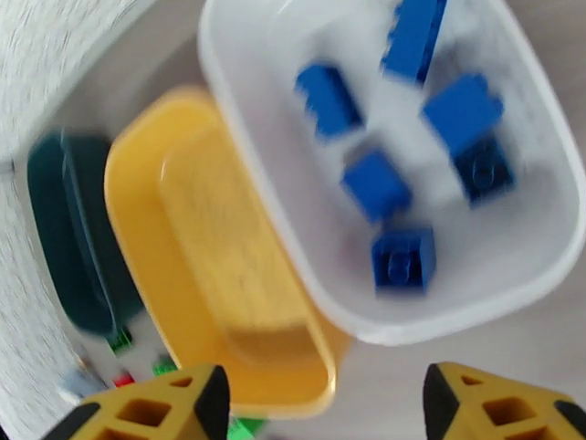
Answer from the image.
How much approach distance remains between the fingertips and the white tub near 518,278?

0.077 meters in the pointing direction.

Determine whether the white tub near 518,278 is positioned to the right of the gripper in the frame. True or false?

True

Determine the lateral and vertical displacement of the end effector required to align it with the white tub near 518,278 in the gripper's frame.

It's 0.092 meters to the right and 0.033 meters down in the gripper's frame.

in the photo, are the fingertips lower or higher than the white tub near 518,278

The fingertips are lower in the photo.

